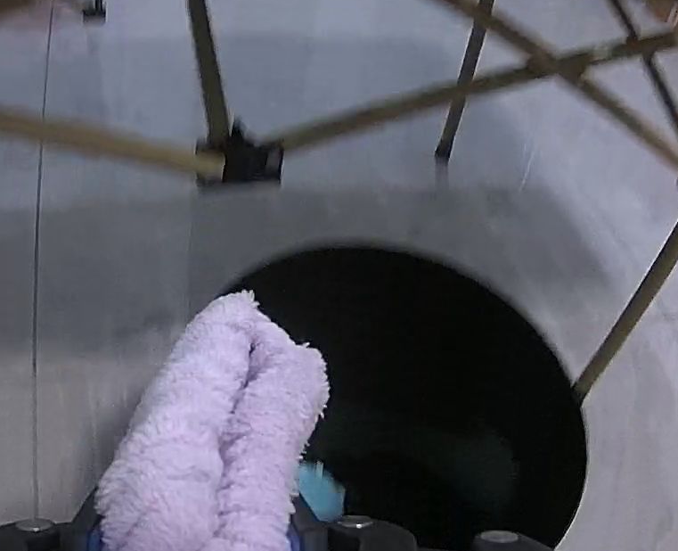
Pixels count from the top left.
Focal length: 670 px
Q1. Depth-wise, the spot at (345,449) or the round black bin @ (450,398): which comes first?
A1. round black bin @ (450,398)

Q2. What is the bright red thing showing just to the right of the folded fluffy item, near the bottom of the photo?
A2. The thing there isn't red; it is blue.

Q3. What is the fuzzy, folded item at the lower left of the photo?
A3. It looks like a fluffy cloth.

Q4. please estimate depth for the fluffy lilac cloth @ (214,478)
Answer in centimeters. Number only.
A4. 11.8

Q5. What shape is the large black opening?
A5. Round

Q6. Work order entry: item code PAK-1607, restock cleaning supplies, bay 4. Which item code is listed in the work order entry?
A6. The item code listed is PAK-1607.

